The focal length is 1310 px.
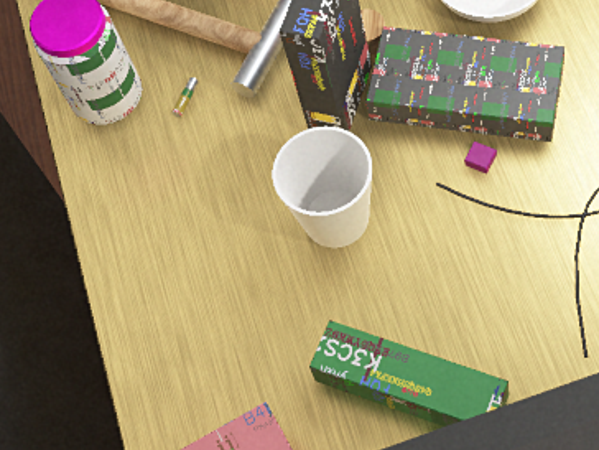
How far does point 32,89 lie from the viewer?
7.778 ft

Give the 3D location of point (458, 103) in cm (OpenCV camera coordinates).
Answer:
(15.5, -11.9, 126.7)

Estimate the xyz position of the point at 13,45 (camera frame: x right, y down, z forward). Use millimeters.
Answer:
(-516, -326, 2420)

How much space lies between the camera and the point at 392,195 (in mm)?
1277

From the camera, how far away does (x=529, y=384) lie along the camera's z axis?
117.3cm

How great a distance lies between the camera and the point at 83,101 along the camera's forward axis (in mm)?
1317

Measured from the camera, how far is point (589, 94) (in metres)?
1.292

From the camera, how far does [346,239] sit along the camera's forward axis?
124.5cm

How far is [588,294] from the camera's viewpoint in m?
1.201

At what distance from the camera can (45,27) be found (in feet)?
4.114

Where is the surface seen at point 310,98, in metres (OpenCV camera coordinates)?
(0.010, -0.121, 1.249)

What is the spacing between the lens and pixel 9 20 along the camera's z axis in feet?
8.025
